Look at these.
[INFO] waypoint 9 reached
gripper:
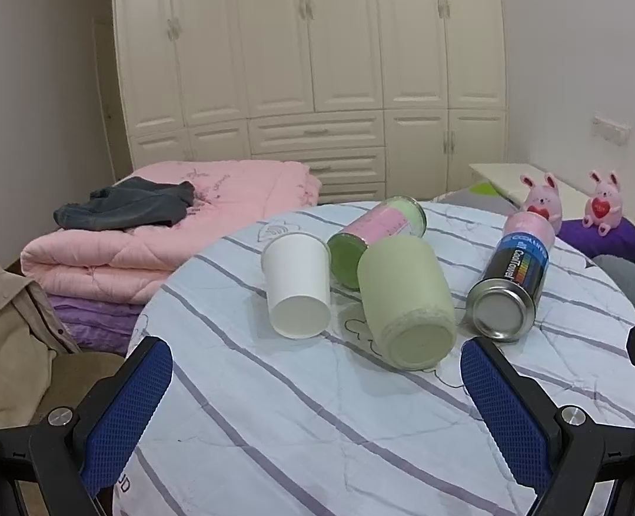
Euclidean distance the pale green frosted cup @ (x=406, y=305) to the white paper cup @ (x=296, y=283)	0.10 m.
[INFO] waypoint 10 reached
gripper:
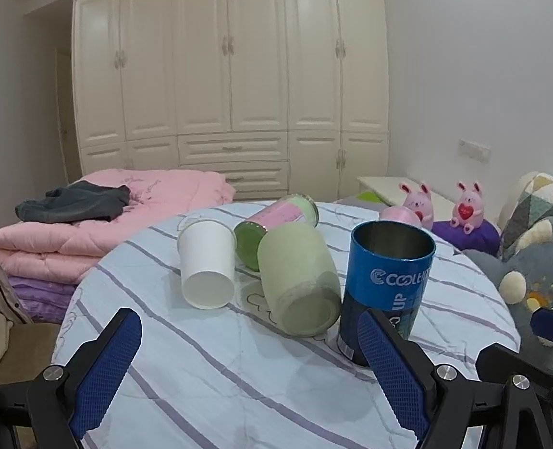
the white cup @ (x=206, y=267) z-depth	0.27 m.
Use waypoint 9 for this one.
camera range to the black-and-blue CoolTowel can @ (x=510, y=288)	0.26 m.
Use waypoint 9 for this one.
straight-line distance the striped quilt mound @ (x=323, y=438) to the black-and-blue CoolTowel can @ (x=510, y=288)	0.18 m.
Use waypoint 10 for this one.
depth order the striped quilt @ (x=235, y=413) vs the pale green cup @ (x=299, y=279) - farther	The pale green cup.
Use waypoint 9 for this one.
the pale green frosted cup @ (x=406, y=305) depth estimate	0.25 m.
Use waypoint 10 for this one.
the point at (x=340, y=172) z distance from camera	2.17 m.
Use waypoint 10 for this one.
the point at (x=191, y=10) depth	1.59 m.
